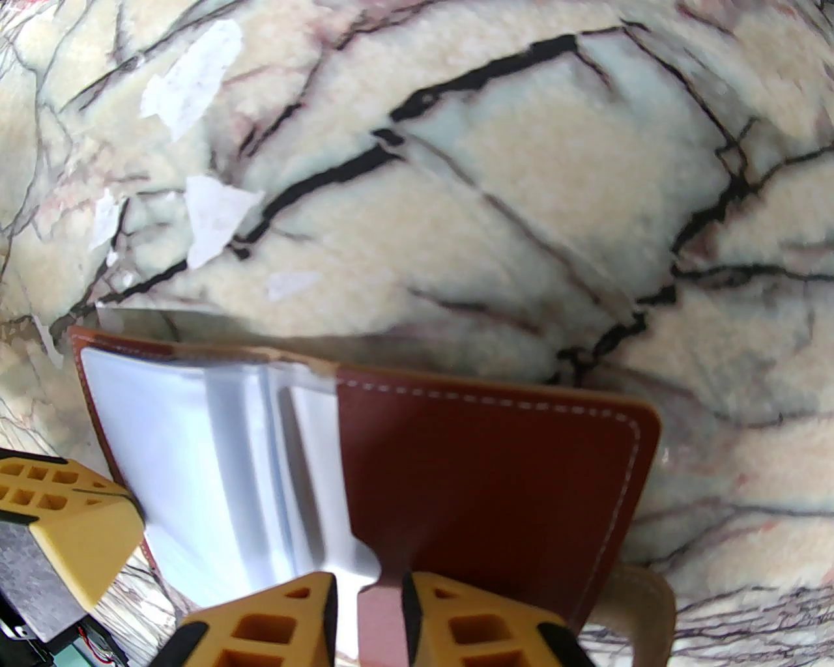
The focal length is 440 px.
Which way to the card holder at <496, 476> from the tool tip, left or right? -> Right
